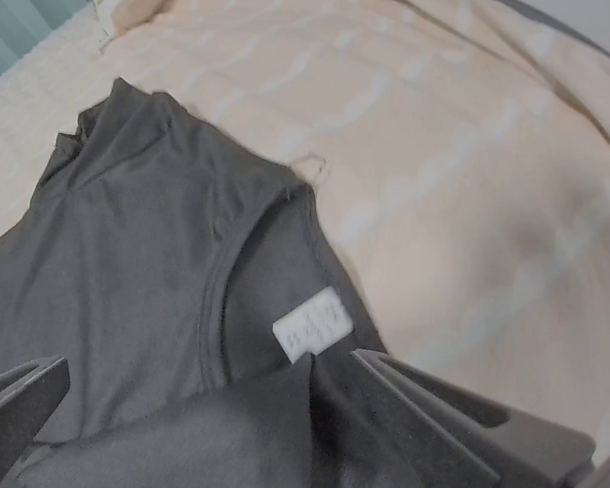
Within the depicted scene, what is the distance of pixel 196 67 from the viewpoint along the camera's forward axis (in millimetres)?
276

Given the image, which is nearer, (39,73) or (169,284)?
(169,284)

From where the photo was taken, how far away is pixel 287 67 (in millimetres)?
247

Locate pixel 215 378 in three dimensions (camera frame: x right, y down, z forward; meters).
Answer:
(-0.039, 0.065, 0.137)

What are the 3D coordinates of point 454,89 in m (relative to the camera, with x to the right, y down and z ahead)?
(0.109, -0.099, 0.198)

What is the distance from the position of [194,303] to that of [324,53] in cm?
23.0

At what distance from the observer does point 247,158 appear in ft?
0.624

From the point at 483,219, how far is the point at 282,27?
27.0 centimetres

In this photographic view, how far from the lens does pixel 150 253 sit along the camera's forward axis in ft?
0.583

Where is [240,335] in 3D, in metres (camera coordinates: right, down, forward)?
(-0.029, 0.045, 0.146)

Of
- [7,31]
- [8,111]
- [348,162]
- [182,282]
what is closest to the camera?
[182,282]

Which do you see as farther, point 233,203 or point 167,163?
point 167,163

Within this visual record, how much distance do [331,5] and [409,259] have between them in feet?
0.952

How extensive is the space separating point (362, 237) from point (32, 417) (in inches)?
6.21

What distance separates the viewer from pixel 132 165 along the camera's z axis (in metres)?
0.212

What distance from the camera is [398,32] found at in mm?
241

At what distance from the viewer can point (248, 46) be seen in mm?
277

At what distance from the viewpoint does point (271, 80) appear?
0.242 meters

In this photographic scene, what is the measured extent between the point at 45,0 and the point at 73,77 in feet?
3.592

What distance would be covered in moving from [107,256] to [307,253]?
0.138m

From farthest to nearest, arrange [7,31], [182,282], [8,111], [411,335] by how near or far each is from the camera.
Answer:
[7,31]
[8,111]
[182,282]
[411,335]

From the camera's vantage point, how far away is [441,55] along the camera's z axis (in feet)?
0.712

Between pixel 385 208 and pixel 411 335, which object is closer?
pixel 411 335
